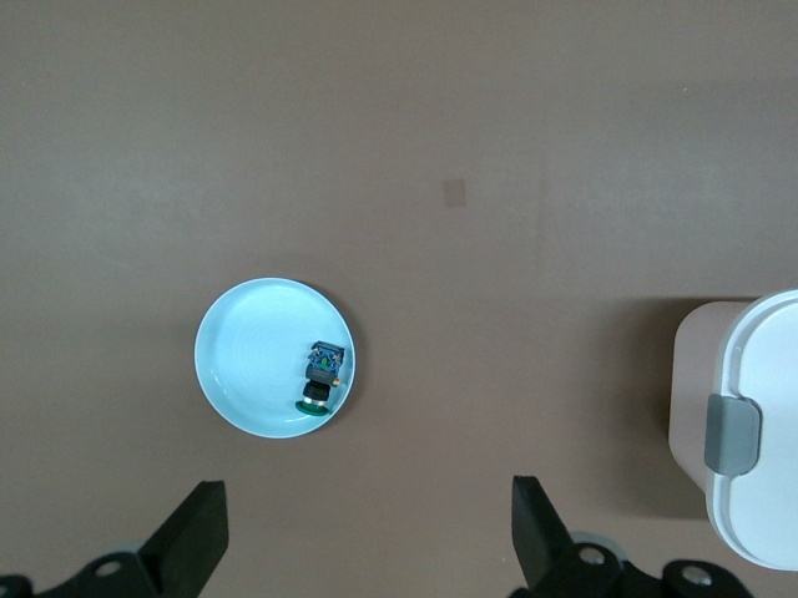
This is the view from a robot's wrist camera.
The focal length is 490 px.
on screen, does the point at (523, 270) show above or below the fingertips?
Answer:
above
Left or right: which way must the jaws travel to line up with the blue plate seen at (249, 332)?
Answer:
left
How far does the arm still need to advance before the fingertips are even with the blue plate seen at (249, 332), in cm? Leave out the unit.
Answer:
39.5
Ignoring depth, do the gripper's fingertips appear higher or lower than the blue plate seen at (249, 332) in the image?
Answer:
lower
